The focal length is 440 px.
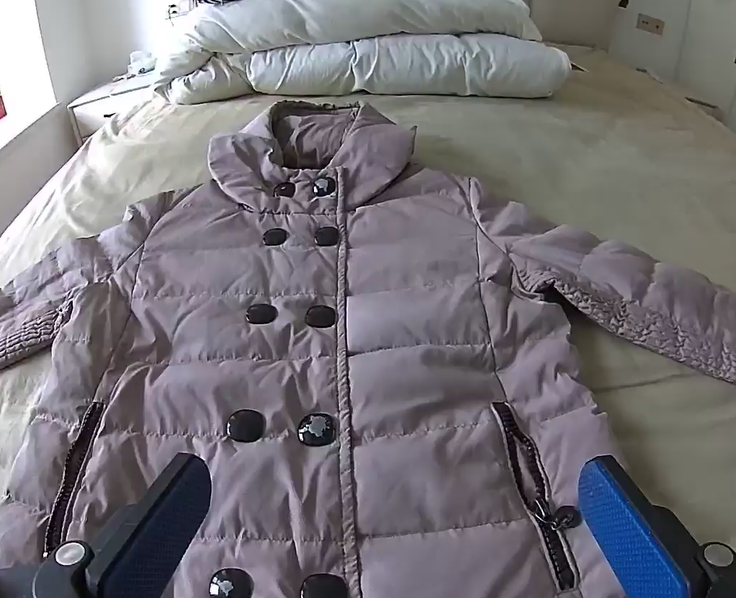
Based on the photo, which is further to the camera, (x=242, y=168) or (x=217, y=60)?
(x=217, y=60)

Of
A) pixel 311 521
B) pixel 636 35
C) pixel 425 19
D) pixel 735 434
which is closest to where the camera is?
pixel 311 521

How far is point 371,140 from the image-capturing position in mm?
529

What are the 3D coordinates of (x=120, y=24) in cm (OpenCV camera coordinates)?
(-114.4, -127.0, 152.4)

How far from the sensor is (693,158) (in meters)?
0.703

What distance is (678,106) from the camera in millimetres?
973

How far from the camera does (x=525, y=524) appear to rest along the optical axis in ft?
0.802

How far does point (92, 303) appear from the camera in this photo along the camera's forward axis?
36.4 cm

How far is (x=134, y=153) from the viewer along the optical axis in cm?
72.2

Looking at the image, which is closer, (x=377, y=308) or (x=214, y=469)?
(x=214, y=469)

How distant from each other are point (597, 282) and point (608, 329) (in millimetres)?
47

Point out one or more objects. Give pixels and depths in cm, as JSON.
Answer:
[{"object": "folded white duvet", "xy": [378, 49], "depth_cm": 84.6}, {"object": "bed", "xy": [659, 215], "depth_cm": 53.9}]

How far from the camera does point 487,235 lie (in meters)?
0.459

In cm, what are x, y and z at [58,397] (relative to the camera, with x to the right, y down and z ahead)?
(-25.7, 7.5, 29.7)

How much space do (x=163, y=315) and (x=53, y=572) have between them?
34.6 centimetres

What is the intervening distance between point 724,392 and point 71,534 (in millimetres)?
552

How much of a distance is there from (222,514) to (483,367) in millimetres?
222

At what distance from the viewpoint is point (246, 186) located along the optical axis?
512mm
